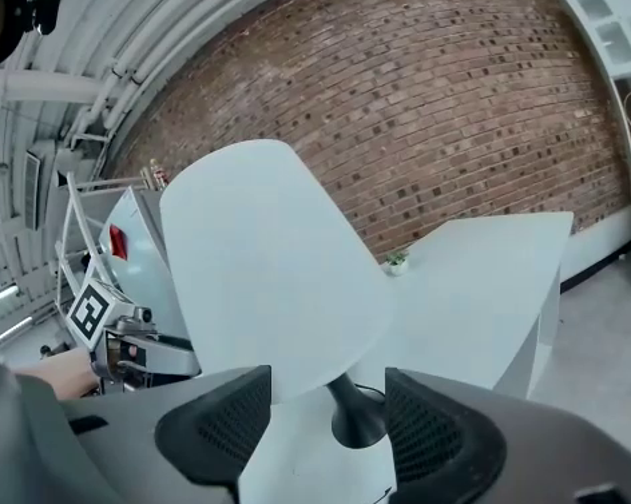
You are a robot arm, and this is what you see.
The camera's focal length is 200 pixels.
Tell me the distance from the viewpoint to pixel (158, 182).
[A] 49.8 centimetres
[B] 89.9 centimetres
-> B
Does the gap between the lens and pixel (364, 206) exceed 170 centimetres?
[A] No
[B] Yes
-> A
what is distance of pixel (217, 213) to the camera
[A] 12.6 centimetres
[B] 18.1 centimetres
-> A
Distance, pixel (400, 225) to pixel (354, 195)?
[A] 52.4 centimetres
[B] 29.9 centimetres
-> B
